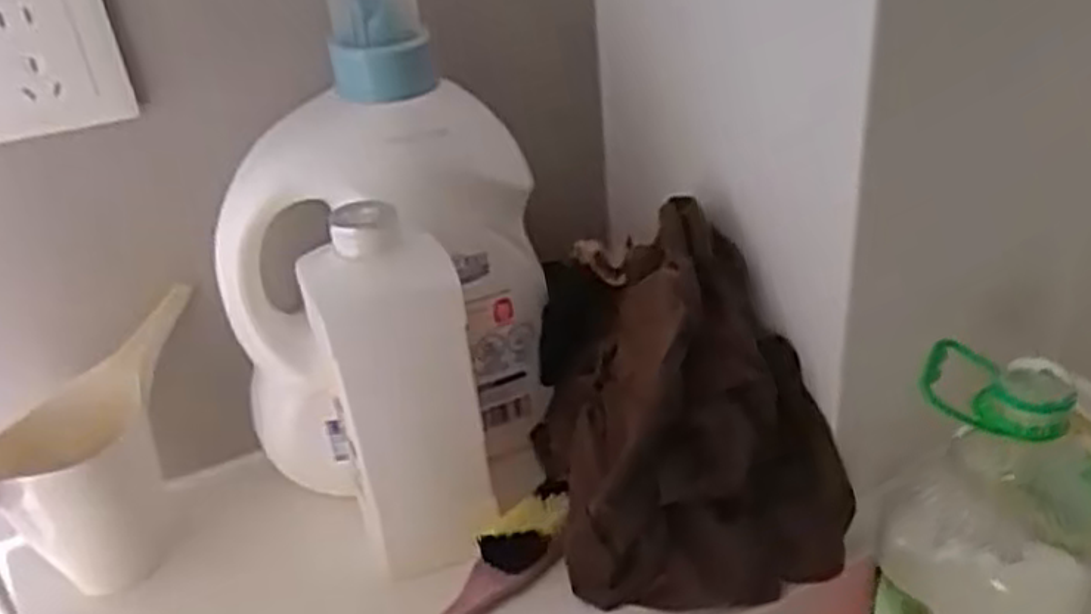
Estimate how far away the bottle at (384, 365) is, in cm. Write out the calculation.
Edge pixels: (356, 203), (458, 562)
True size ≈ 22.0 cm
Apparent size = √((458 - 356)² + (562 - 203)²) = 373 px
Focal length ≈ 1000 px
Distance = focal length × true size / apparent size = 1000 × 22.0 / 373 = 59.0 cm
